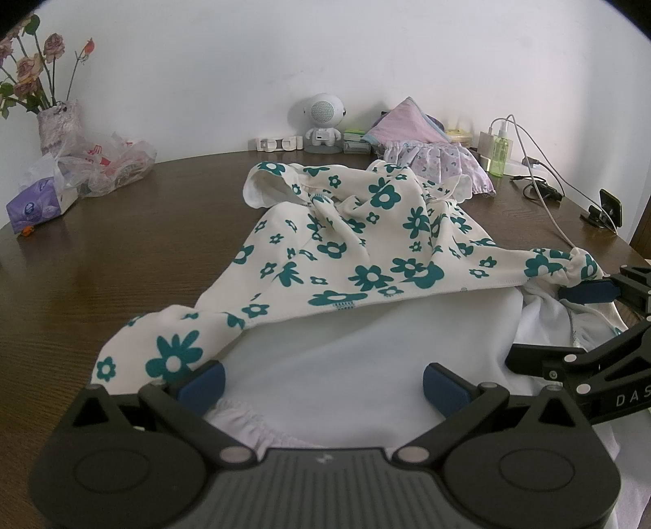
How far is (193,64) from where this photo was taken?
491 millimetres

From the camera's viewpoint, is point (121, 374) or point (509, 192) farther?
point (509, 192)

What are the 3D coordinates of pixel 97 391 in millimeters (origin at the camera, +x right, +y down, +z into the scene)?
(-73, 30, 72)

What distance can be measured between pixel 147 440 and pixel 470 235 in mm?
313

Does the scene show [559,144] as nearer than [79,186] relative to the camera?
No

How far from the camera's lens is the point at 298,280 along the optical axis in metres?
0.203

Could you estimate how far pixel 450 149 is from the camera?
42.2 cm

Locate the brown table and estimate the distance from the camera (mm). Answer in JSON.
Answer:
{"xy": [121, 243], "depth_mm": 285}

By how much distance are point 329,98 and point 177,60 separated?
37.7 cm

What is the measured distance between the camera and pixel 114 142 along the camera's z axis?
1.718 ft

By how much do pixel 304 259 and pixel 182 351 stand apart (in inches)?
4.86

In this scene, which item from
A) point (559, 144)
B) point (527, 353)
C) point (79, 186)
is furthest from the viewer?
point (559, 144)

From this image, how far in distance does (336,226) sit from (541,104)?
2.626 feet

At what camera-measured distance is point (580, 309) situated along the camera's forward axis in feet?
0.619

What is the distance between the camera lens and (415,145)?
43.8cm

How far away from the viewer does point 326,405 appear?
14.5 cm

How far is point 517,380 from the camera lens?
0.151 m

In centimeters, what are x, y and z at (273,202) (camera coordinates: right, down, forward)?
(-5.8, -9.8, 30.6)
